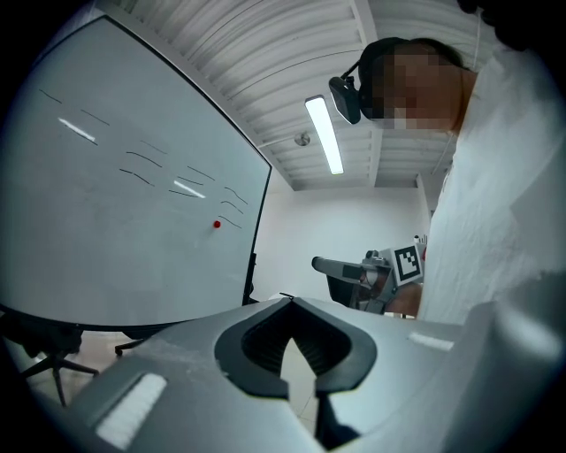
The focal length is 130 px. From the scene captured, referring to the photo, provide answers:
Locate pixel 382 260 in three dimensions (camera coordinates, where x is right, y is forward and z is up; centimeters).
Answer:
(16.2, 18.9, -5.5)

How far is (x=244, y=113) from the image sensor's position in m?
1.422

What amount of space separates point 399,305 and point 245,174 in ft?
2.201

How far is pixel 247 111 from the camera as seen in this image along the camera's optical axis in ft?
4.522

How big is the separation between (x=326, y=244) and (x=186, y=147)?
2227 millimetres

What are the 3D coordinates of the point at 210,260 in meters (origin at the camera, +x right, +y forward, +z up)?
(-0.269, 0.438, -0.119)

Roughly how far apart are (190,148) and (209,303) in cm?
54.4

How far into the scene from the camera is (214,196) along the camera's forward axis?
443 millimetres

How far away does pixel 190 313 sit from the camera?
1.164 feet

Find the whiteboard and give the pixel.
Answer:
(116,222)

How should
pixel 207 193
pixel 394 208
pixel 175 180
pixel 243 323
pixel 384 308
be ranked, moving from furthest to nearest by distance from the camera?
pixel 394 208
pixel 207 193
pixel 175 180
pixel 384 308
pixel 243 323

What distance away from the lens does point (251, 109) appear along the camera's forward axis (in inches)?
53.21

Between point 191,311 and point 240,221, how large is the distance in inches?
15.88

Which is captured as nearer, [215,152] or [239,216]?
[215,152]

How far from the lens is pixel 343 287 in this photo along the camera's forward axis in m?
0.235

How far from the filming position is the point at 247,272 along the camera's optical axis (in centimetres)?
61.3

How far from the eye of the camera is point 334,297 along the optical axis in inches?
9.73

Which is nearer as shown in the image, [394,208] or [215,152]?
[215,152]

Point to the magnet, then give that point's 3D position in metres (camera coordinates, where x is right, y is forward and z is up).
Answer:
(217,226), at (-0.250, 0.463, 0.006)
